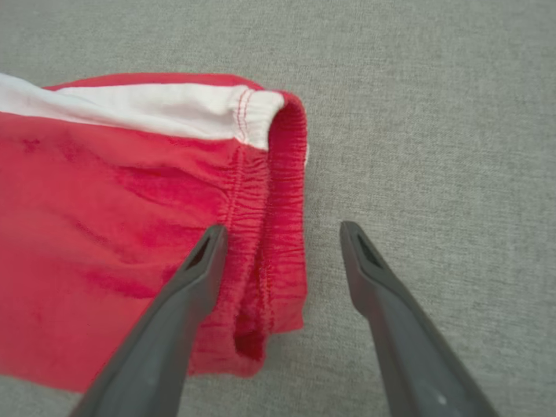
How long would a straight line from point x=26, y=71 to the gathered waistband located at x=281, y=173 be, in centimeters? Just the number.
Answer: 23.0
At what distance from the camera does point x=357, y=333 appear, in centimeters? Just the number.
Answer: 12.0
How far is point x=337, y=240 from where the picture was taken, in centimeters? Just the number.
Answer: 13.2
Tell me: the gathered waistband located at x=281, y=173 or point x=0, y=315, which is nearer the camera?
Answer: gathered waistband located at x=281, y=173
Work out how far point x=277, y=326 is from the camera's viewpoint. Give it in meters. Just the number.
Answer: 0.118
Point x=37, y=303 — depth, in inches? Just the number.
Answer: 5.6
